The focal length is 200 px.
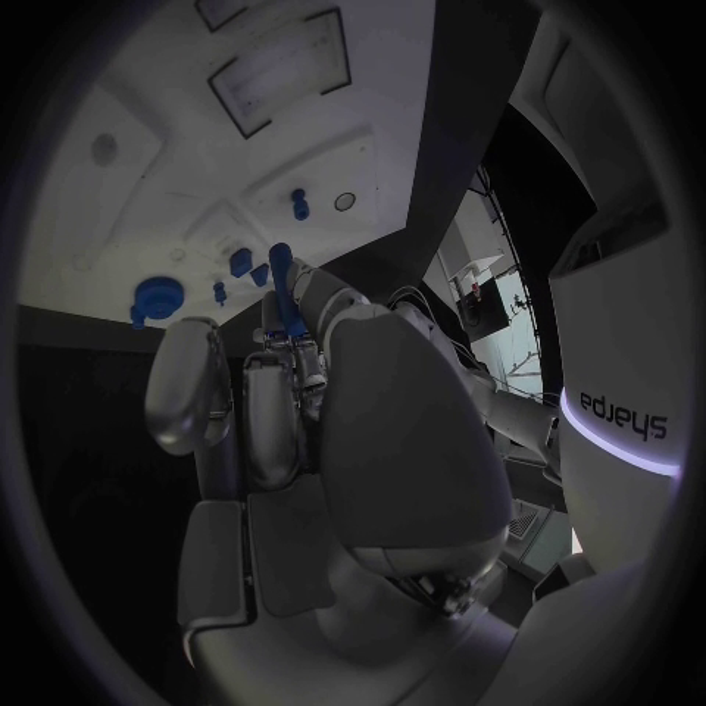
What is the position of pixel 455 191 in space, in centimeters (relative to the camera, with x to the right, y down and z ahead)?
(15.1, -18.1, 22.1)

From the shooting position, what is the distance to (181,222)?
0.383 feet

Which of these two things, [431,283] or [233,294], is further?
[431,283]

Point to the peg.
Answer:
[283,299]

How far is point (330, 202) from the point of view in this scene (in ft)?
0.564

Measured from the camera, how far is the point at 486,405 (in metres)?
0.439

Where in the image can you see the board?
[177,133]

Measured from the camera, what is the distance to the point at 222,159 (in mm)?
96

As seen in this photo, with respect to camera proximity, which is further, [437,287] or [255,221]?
[437,287]

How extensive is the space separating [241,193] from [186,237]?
0.063 meters

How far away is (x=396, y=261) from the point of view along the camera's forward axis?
0.376m

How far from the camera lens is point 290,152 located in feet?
0.372

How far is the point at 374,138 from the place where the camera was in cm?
12.5

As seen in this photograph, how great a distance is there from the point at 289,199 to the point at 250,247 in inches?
2.51

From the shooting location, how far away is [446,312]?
139.3 centimetres

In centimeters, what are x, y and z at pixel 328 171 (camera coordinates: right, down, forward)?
(-1.6, -12.0, 13.8)

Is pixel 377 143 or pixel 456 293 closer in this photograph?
pixel 377 143

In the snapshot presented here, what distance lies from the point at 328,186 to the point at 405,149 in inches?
3.05

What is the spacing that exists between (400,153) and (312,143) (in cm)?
8.7
